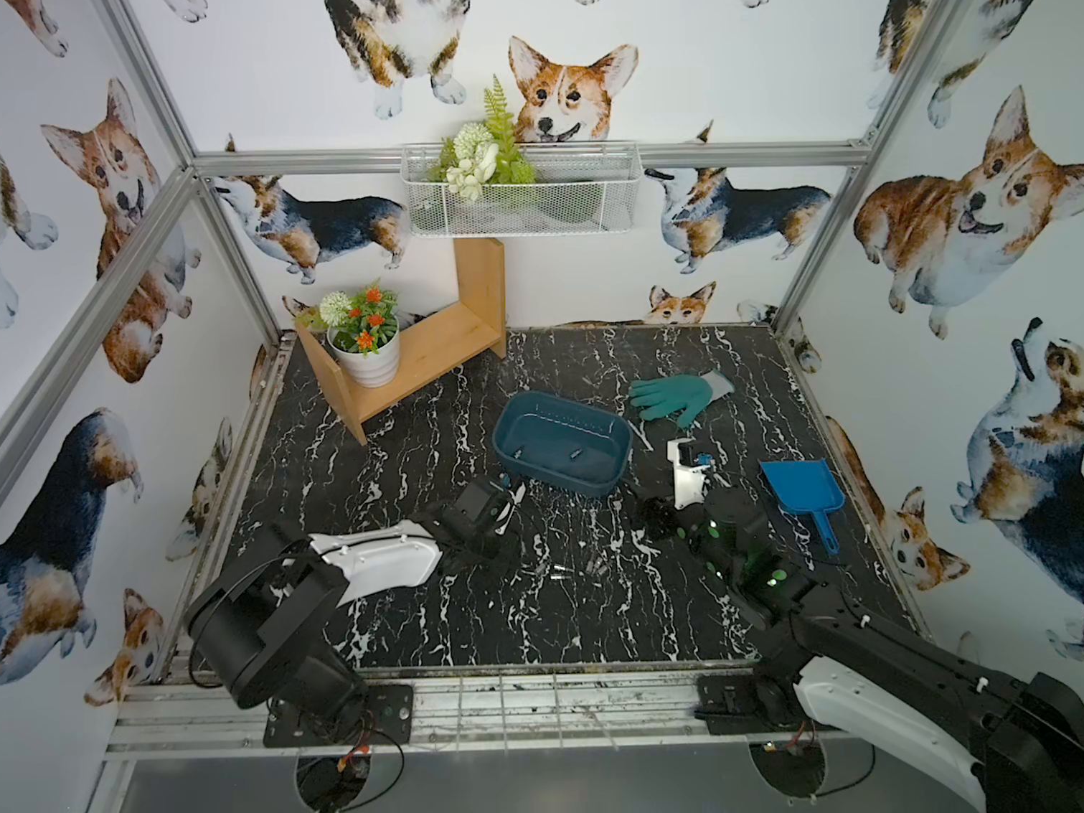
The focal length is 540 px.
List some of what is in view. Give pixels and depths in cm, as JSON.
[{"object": "teal plastic storage box", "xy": [565, 444], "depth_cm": 105.3}, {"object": "white pot with flowers", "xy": [363, 331], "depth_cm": 94.1}, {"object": "wooden shelf", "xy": [434, 346], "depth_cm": 113.8}, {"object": "blue plastic dustpan", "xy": [802, 486], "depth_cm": 97.8}, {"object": "green work glove", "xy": [657, 398], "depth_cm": 109.8}]
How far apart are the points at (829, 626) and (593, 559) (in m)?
0.39
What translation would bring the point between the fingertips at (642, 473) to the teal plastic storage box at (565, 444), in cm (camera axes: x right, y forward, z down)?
-9.6, 21.9, -1.8
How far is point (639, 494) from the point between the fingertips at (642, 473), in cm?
9.9
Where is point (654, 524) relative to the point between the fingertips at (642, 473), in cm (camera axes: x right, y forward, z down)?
-0.7, -9.4, 5.3
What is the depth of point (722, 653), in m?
0.81
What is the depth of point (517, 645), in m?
0.81
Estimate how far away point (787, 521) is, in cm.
94.1
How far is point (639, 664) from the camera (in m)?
0.81
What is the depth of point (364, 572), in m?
0.52
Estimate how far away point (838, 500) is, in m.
0.95
